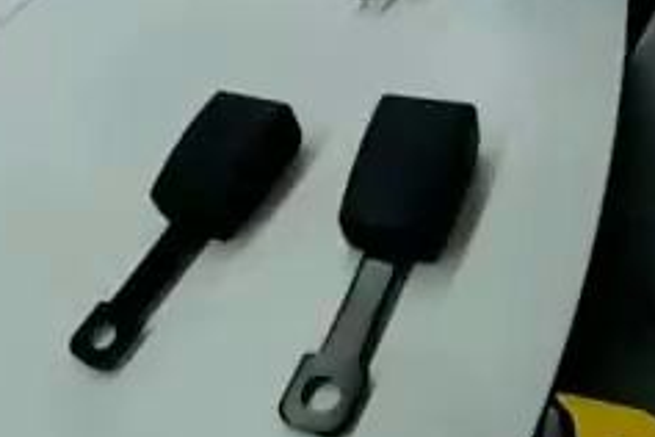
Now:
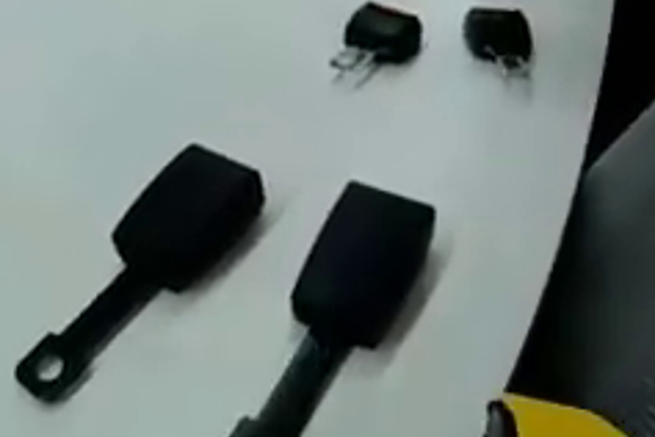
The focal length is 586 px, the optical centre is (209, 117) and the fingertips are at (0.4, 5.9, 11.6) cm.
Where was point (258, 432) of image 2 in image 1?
[322, 368]
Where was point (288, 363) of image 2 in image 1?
[346, 291]
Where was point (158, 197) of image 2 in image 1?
[192, 149]
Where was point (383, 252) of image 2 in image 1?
[428, 159]
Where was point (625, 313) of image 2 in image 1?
out of view
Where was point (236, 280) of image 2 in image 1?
[283, 218]
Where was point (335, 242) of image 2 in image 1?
[376, 157]
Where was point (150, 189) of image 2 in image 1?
[182, 142]
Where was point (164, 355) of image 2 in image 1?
[219, 305]
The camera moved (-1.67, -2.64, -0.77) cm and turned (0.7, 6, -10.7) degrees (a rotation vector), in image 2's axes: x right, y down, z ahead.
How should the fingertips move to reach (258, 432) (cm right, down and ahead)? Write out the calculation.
Match in image 1: (322, 368)
Lens distortion: large, but it mostly cancels out here
Without the rotation = (322, 368) rotated by (-0.7, -6, 10.7) degrees = (211, 385)
Parallax in x = 211 - 258 = -47 px
Pixels from centre = 211 - 209 = 2 px
Depth = (focal length × move right - pixels from centre × move ahead) / parallax = (586 × (-1.67) - 2 × (-0.77)) / (-47) = (-978.62 - (-1.54)) / (-47) = -977.08 / (-47) = 20.8 cm
Right of the camera ≈ 2.0 cm
Down from the camera ≈ 12.5 cm
Offset = (right, down, depth) - fingertips = (2.0, 12.5, 20.8) - (0.4, 5.9, 11.6) = (1.6, 6.6, 9.2) cm
Would closing now pinch that exact spot? no
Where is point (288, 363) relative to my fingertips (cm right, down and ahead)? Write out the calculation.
Match in image 1: (346, 291)
Lens distortion: too large to triangulate
Depth by eye ≈ 24.2 cm
Right of the camera ≈ 3.5 cm
Down from the camera ≈ 10.9 cm
Offset = (right, down, depth) - fingertips = (3.5, 10.9, 24.2) - (0.4, 5.9, 11.6) = (3.1, 5.0, 12.6) cm
Would closing now pinch that exact spot? no
